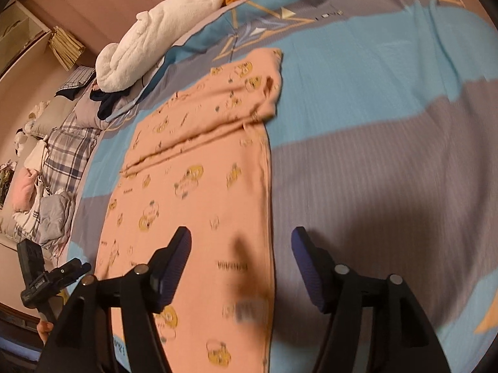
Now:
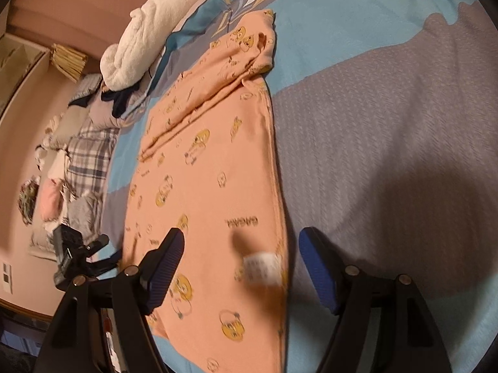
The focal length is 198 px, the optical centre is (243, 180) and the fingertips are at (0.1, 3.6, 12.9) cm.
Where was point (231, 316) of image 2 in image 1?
[217, 345]
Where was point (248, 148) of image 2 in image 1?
[245, 200]
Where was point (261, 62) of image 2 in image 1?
[265, 110]
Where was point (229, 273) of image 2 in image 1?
[216, 308]
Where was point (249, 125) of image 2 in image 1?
[248, 176]
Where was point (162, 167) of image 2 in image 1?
[148, 191]
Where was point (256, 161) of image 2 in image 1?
[252, 214]
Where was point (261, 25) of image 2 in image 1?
[269, 67]
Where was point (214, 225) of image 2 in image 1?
[203, 263]
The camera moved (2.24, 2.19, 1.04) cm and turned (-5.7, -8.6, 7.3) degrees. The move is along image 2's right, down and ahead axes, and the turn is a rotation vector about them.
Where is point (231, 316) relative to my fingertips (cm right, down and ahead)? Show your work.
Match in image 1: (217, 345)
Lens distortion: significant, but it mostly cancels in the depth
Without the rotation = (217, 345) rotated by (5.7, 8.6, -7.3) degrees = (266, 314)
Shift in x = 266 - 231 = 35 px
Pixels from centre = 266 - 243 = 23 px
Depth = (focal length * move right - pixels from centre * move ahead) / shift = (198 * 2.24 - 23 * 1.04) / 35 = (443.52 - 23.92) / 35 = 419.6 / 35 = 12.0 cm
Right of the camera: about -0.9 cm
Down from the camera: about 10.0 cm
Offset = (right, down, depth) - fingertips = (-0.9, 10.0, 12.0) - (0.1, 3.6, 12.9) = (-1.0, 6.4, -0.9) cm
Between the fingers? no
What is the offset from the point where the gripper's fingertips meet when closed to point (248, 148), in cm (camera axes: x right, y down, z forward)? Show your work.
Match in image 1: (245, 200)
Lens distortion: small
Without the rotation = (245, 200) rotated by (5.7, 8.6, -7.3) degrees = (276, 178)
Shift in y = 178 - 148 = 30 px
Pixels from centre = 178 - 180 = -2 px
Depth = (focal length * move down - pixels from centre * move ahead) / shift = (198 * 2.19 - (-2) * 1.04) / 30 = (433.62 - (-2.08)) / 30 = 435.7 / 30 = 14.5 cm
Right of the camera = (x - centre x) * depth / focal length = (248 - 243) * 14.5 / 198 = 0.4 cm
Down from the camera = (y - centre y) * depth / focal length = (148 - 180) * 14.5 / 198 = -2.3 cm
Offset = (right, down, depth) - fingertips = (0.4, -2.3, 14.5) - (0.1, 3.6, 12.9) = (0.3, -5.9, 1.6) cm
Between the fingers? no
